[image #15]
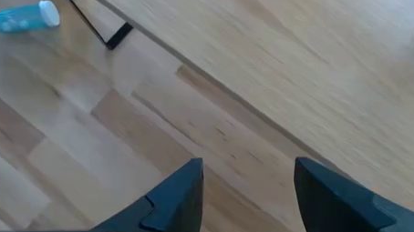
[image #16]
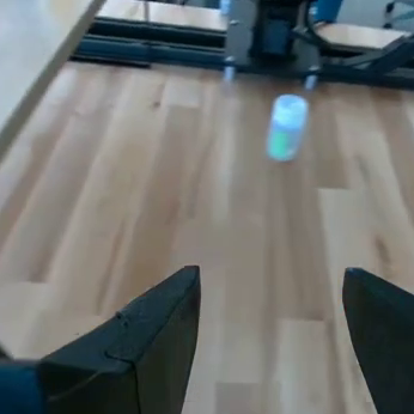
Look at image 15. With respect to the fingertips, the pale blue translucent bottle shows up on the left side of the frame.
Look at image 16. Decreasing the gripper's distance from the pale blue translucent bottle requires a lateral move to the right.
